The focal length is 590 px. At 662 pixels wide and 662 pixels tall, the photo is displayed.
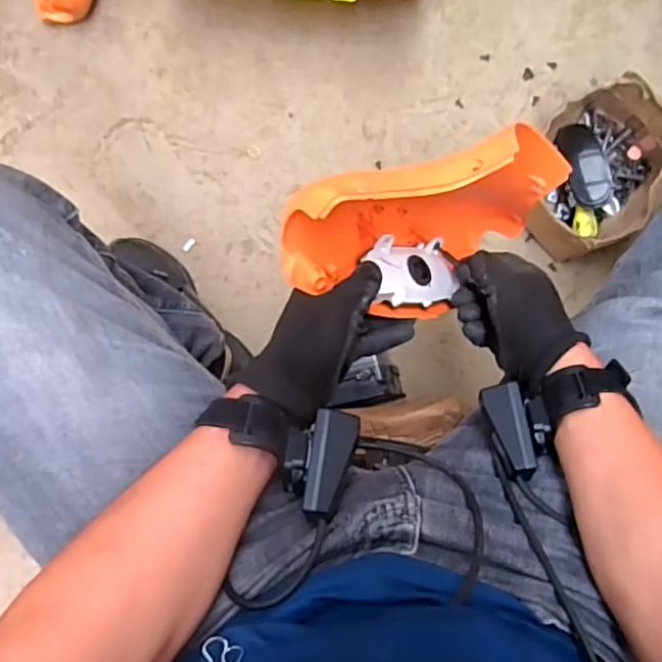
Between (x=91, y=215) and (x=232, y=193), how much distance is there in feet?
0.638

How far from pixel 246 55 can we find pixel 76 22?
236mm

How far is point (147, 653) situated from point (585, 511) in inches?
10.74

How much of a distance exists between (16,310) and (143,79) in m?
0.604

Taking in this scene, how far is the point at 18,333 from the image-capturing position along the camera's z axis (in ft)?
1.144

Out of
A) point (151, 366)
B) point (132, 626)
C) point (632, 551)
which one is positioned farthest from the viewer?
point (151, 366)

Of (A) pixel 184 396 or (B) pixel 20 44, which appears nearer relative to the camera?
(A) pixel 184 396

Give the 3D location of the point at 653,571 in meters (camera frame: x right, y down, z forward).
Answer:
(0.185, 0.138, 0.324)

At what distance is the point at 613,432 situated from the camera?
14.92 inches

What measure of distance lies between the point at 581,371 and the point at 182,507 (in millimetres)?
282

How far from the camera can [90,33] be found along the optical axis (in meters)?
0.849

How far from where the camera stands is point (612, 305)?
504 mm

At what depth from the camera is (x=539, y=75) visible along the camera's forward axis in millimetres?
826

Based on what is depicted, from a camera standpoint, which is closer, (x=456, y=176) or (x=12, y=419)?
(x=12, y=419)

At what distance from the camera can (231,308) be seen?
833mm

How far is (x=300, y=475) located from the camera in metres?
0.375

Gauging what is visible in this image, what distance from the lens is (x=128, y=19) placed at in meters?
0.848

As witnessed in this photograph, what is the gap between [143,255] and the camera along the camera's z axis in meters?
0.786

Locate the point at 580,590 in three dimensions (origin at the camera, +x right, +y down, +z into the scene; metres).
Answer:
(0.160, 0.166, 0.364)

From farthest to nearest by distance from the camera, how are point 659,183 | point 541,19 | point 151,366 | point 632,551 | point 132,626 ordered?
1. point 541,19
2. point 659,183
3. point 151,366
4. point 632,551
5. point 132,626

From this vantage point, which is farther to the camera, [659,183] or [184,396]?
[659,183]

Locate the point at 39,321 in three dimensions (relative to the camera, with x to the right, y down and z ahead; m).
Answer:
(-0.169, -0.006, 0.355)

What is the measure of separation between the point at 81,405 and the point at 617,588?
338mm
